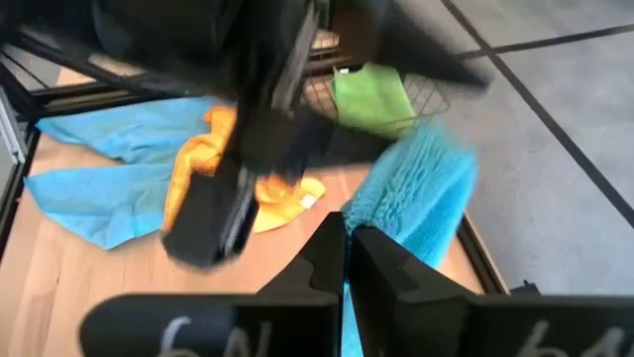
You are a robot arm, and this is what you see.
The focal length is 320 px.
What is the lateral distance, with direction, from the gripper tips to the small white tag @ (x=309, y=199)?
2.1 cm to the left
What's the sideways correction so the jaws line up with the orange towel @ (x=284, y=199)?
6.3 cm to the left
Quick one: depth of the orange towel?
~55.0 cm
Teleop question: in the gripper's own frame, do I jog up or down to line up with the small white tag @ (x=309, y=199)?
down
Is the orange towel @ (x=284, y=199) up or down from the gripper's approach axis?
down
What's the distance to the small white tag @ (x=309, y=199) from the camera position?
~55.4 cm
